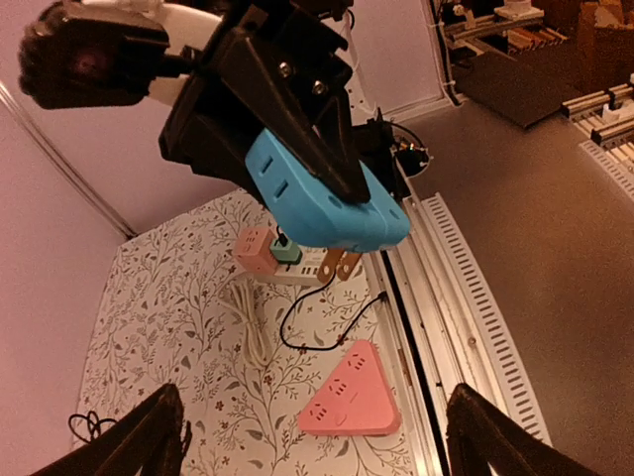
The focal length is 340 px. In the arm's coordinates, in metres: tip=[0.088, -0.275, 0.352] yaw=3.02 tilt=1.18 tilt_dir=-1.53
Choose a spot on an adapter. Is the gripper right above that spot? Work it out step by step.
Adapter: pixel (327, 203)
Where the gripper would land: (423, 451)
Error right in the picture ≈ 0.014 m, ignoring height (the point only appears left of the landing spot because of the viewpoint)
Error up in the picture ≈ 0.055 m
Picture right, in the arm's axes = (cos(yaw), sin(yaw)) = (cos(3.02), sin(3.02)) = (-0.993, 0.121)
Picture up, in the arm's axes = (-sin(yaw), cos(yaw)) = (-0.121, -0.993)
Move = error right × picture right + error up × picture up = 0.014 × (-0.993, 0.121) + 0.055 × (-0.121, -0.993) = (-0.021, -0.053) m
Target = tip + move = (0.088, -0.275) + (-0.021, -0.053) = (0.067, -0.328) m
Distance to move = √((-0.021)² + (-0.053)²) = 0.057 m
Lined up (within 0.02 m)? 0.057 ≥ 0.02, so no
